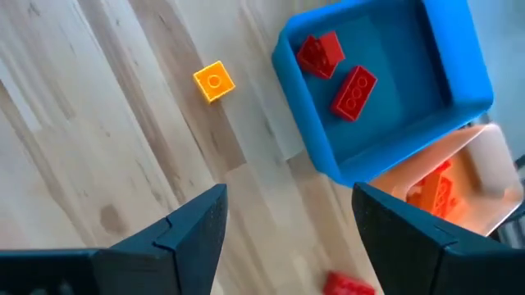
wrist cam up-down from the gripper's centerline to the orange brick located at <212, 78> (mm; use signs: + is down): -27
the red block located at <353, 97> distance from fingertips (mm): 261
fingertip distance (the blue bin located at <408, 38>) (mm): 391
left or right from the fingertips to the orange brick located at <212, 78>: left
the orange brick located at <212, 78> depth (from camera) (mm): 283
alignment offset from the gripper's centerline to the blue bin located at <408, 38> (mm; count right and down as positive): 199, -72
